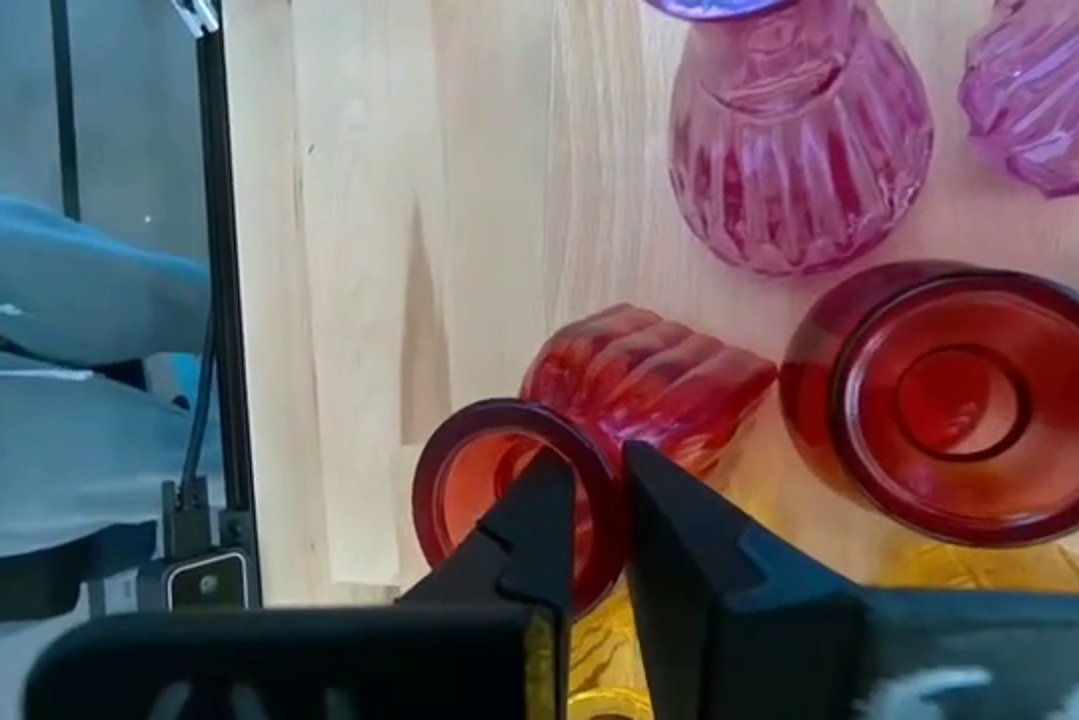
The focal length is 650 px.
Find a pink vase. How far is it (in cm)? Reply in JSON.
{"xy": [812, 221], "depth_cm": 15.6}
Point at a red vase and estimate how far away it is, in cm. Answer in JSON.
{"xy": [968, 409], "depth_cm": 10.7}
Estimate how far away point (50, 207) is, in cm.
175.9
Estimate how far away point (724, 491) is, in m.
0.216
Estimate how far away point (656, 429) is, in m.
0.129
